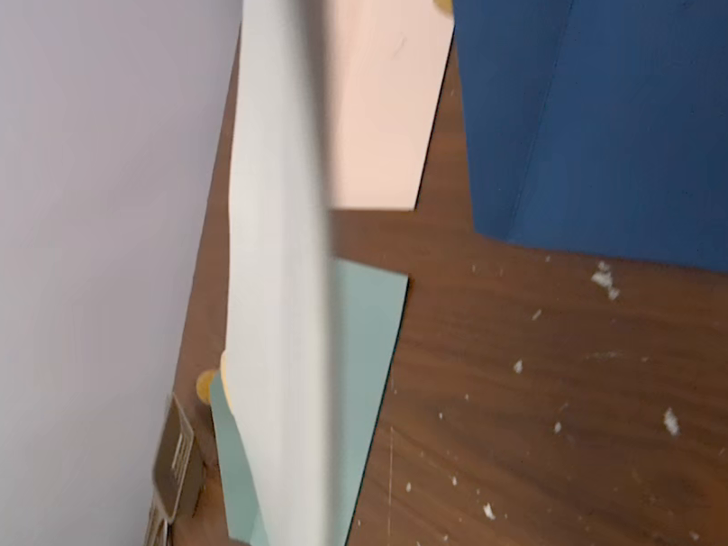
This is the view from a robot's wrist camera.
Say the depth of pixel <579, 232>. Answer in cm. 30.9cm
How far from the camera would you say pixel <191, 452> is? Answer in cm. 59.4cm
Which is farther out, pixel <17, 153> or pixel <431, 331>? Pixel <17, 153>
